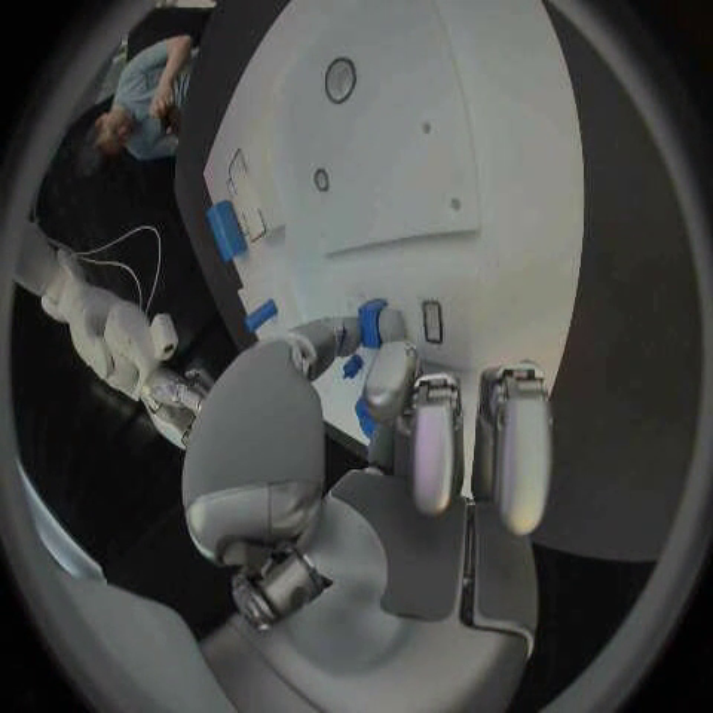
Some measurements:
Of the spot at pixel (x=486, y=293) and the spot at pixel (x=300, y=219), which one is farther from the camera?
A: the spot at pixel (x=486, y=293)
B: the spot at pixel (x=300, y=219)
B: the spot at pixel (x=300, y=219)
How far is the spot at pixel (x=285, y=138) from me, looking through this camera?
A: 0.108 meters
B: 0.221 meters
A: 0.108 meters
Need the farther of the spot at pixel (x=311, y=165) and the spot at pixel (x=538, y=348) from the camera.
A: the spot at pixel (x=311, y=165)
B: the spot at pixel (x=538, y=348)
A: the spot at pixel (x=311, y=165)
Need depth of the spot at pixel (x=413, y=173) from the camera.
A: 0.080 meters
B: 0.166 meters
A: 0.080 meters
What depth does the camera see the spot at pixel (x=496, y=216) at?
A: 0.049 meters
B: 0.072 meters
B: 0.072 meters
